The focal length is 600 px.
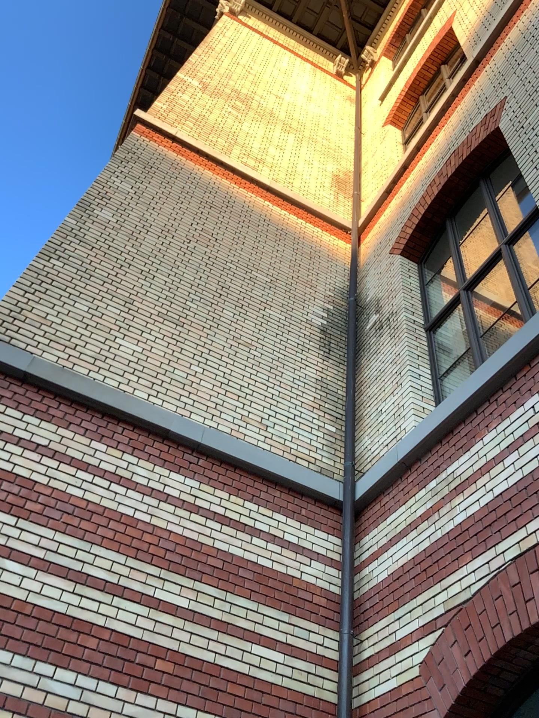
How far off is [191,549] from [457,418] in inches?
84.9

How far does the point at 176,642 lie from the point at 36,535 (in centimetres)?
114

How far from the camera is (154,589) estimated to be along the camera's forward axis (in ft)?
13.2

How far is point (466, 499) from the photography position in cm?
390

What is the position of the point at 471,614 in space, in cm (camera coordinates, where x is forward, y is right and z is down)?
(339, 115, 148)

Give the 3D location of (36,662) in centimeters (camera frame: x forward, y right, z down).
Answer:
(343, -133, 177)

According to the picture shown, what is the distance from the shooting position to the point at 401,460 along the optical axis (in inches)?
188

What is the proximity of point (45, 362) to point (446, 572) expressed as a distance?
3346mm

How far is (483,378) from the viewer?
4160 mm

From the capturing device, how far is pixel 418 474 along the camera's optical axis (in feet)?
15.0

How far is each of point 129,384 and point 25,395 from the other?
0.81 metres

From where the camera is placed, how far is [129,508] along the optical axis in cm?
432

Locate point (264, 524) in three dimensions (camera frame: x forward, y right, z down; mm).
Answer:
(4758, -36, 1368)

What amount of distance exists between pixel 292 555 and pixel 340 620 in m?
0.58

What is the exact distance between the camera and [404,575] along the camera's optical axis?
4.16 m

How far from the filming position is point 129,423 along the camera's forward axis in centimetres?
478

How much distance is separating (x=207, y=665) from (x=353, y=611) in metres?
1.19

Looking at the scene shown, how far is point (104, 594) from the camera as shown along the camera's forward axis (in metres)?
3.84
